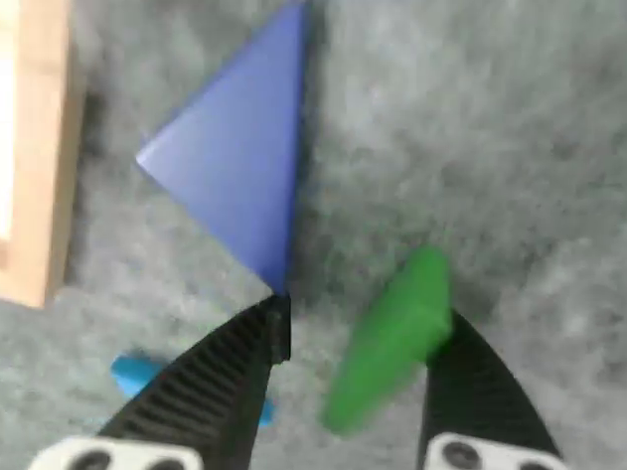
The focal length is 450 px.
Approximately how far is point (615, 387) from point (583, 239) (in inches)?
2.00

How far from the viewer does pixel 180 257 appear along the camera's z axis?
113mm

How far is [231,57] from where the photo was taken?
8.9cm

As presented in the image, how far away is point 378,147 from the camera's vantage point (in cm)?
9.8

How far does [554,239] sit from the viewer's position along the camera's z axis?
0.106m

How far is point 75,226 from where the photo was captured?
4.34 inches

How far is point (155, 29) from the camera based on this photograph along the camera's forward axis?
0.085m

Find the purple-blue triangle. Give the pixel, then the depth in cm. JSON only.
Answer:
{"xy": [235, 190], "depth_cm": 9.5}

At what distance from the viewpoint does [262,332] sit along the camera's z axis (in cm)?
10.5

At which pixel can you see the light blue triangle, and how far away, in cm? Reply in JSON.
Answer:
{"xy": [131, 373], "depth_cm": 12.5}

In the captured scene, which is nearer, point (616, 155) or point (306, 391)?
point (616, 155)

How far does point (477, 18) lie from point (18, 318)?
13.6 cm

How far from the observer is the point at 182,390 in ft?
0.288

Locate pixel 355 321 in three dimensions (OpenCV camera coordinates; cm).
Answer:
(1.1, 2.3, 12.0)

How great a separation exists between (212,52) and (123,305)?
7.1 centimetres

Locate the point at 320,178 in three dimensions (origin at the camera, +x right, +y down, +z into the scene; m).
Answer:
(0.002, -0.013, 0.102)

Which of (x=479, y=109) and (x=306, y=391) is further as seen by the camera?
(x=306, y=391)

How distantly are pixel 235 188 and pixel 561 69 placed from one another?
0.227ft

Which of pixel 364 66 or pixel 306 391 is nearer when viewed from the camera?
pixel 364 66
